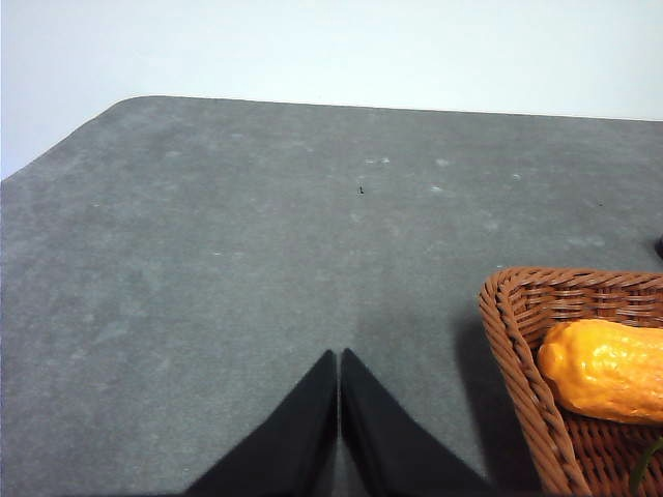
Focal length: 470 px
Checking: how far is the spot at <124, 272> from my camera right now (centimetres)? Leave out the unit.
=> 34.7
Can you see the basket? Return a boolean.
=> True
